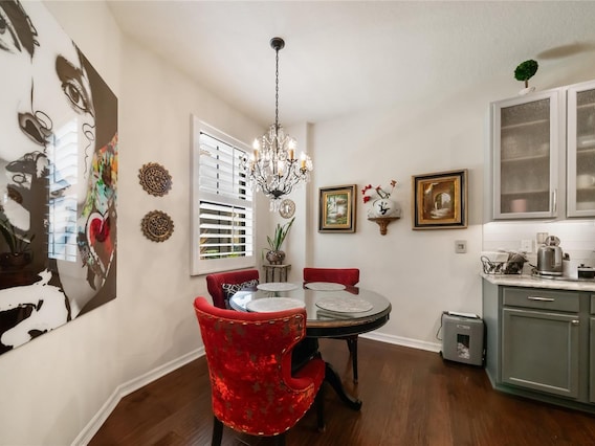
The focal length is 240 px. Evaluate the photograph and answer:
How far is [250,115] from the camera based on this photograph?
3237 mm

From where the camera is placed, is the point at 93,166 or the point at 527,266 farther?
the point at 527,266

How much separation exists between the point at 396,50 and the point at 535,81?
142cm

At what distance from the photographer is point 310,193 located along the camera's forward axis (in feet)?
11.2

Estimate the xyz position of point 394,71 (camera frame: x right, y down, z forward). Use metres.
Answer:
(0.93, -1.46, 2.39)

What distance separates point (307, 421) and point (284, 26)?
2.81 meters

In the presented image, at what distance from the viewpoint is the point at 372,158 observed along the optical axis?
10.1 ft

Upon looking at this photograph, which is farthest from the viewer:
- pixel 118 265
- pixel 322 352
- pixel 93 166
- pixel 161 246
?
pixel 322 352

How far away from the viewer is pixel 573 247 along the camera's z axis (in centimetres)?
220

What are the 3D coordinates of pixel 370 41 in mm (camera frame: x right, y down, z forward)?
(585, -1475, 2004)

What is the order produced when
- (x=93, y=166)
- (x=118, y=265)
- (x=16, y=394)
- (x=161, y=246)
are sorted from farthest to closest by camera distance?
(x=161, y=246)
(x=118, y=265)
(x=93, y=166)
(x=16, y=394)

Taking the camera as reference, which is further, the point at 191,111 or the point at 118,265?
the point at 191,111

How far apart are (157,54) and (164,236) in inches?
62.9

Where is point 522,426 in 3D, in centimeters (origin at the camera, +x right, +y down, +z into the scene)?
(145, 132, 163)

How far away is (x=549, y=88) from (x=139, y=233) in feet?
12.6

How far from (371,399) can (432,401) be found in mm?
445

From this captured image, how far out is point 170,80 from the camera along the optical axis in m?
2.23

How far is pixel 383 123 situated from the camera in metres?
3.03

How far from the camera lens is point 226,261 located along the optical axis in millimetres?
2794

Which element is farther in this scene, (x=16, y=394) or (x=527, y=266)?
(x=527, y=266)

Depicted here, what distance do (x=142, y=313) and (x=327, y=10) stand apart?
2707 millimetres

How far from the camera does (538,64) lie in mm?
2271

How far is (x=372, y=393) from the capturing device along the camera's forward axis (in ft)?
6.40
